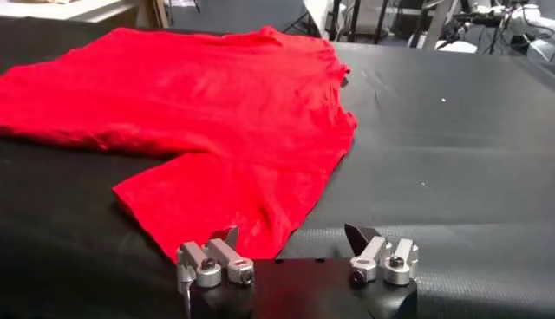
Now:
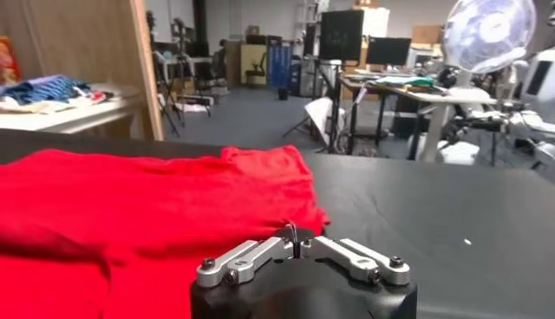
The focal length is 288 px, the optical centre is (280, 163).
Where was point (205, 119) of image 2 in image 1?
[195, 14]
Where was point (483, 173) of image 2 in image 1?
[467, 58]
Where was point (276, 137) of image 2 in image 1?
hidden
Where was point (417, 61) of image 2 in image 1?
out of view
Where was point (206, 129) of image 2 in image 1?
[198, 27]
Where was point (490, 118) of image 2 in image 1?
[492, 12]
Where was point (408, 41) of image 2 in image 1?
out of view
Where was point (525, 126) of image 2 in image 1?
[523, 21]
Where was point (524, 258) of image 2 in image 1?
[477, 109]
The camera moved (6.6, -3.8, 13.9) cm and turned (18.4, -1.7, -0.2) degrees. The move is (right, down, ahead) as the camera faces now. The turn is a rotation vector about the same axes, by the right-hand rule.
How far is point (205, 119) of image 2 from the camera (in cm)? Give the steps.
Same point in image 1: (195, 14)
Lens distortion: small
Corrected for the turn = (195, 14) rotated by (-18.4, 1.7, 0.2) degrees = (213, 118)
Shift in x = 213 − 205 = 8 px, too small to triangulate
Depth ≈ 407.7 cm
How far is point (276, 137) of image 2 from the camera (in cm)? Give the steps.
Same point in image 1: hidden, so can't triangulate
Depth ≈ 334.6 cm
